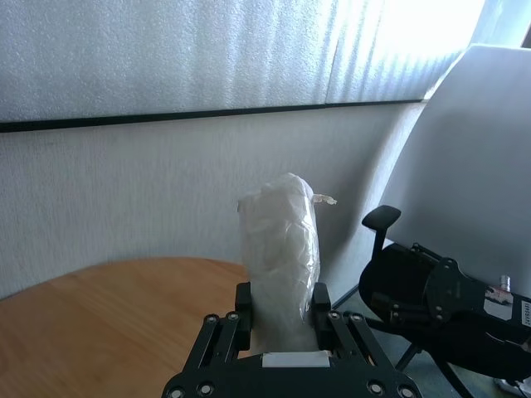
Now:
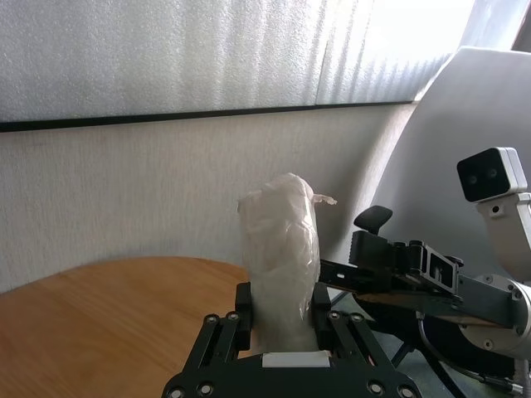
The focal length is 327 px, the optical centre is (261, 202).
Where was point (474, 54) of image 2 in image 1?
[486, 51]
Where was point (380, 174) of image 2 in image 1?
[388, 174]
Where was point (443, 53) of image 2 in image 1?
[453, 51]
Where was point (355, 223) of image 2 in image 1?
[363, 223]
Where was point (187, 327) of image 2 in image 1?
[198, 329]
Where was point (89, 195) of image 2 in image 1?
[99, 195]
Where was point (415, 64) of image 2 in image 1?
[425, 61]
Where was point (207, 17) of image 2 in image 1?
[218, 15]
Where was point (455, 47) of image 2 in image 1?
[466, 45]
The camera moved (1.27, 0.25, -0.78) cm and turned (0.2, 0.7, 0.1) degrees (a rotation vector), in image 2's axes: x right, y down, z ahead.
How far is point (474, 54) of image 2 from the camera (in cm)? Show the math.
Same point in image 1: (486, 51)
Lens distortion: small
Corrected for the turn = (486, 51) rotated by (-0.2, -0.7, -0.1) degrees = (480, 53)
Disparity in x = 480 - 474 = 6 px, too small to triangulate
Depth ≈ 112.2 cm
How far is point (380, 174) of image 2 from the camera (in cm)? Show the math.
Same point in image 1: (388, 174)
Lens distortion: small
Corrected for the turn = (388, 174) rotated by (-0.2, -0.7, -0.1) degrees = (383, 175)
Disparity in x = 383 - 380 = 3 px, too small to triangulate
Depth ≈ 142.1 cm
